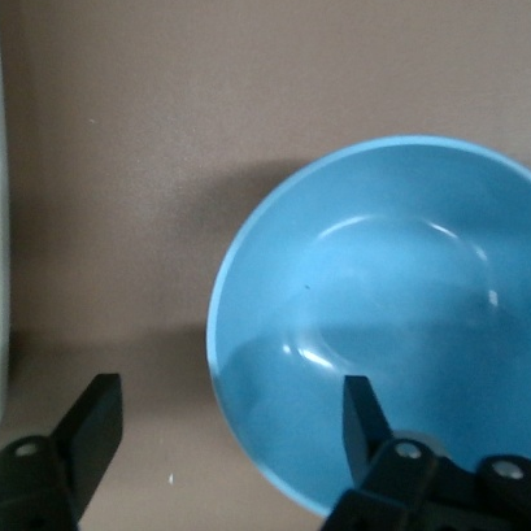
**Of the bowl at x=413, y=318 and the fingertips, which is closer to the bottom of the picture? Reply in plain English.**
The fingertips are nearer the bottom of the picture than the bowl at x=413, y=318.

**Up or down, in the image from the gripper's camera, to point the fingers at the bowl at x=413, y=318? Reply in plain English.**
I'd say up.

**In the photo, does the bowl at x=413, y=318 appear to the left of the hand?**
no

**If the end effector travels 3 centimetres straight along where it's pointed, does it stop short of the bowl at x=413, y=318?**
yes

